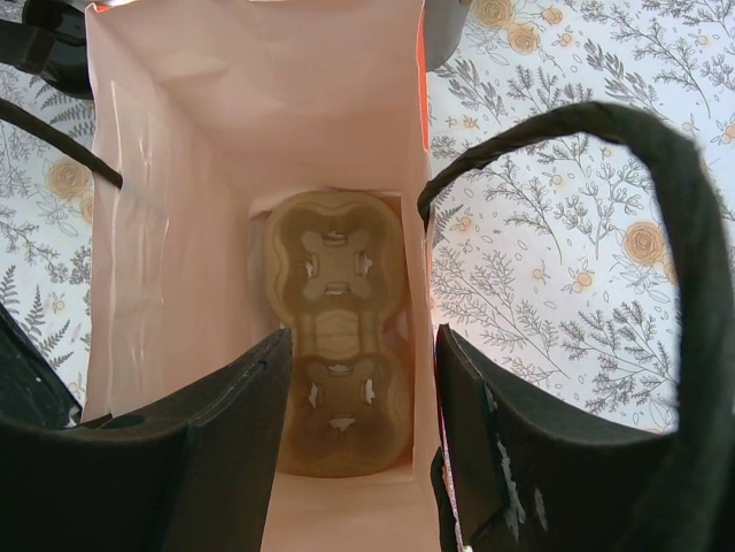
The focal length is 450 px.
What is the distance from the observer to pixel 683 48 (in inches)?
16.78

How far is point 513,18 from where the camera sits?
42.9cm

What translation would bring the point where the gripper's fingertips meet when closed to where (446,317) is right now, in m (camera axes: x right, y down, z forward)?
(0.070, 0.013, 0.246)

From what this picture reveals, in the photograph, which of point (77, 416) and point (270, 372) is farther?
point (77, 416)

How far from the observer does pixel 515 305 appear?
39.6 centimetres

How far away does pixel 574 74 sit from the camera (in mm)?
423

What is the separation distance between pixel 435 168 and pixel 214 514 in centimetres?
37.5

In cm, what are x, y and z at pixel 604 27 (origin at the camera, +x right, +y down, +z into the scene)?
(22.7, -24.4, 42.9)

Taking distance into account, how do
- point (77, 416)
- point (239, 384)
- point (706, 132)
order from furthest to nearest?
point (706, 132) → point (77, 416) → point (239, 384)

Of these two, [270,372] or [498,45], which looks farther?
[498,45]

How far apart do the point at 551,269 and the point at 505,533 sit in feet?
1.168

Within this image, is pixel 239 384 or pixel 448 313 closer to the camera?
pixel 239 384

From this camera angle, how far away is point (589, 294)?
0.398 meters

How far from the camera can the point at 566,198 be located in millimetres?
408

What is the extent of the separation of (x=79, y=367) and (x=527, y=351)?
1.276 feet

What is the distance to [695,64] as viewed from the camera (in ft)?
1.392

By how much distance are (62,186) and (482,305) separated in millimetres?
394

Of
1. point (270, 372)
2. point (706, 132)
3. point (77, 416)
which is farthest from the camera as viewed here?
point (706, 132)

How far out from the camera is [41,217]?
40.3cm

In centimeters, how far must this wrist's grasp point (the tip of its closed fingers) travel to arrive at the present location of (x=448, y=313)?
25.6

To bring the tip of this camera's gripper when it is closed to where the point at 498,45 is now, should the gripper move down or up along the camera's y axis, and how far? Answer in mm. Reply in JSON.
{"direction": "up", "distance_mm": 243}

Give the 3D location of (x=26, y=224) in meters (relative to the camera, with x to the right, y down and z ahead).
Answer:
(-0.308, -0.051, 0.402)

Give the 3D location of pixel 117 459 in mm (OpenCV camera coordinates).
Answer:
(-27, 19, 48)

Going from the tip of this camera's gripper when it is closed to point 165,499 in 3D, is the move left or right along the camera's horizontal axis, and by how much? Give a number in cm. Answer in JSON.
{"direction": "left", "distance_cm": 2.6}

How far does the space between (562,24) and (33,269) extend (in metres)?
0.540

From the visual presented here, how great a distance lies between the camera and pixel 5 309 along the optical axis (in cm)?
39.6

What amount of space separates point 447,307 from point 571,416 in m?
0.319
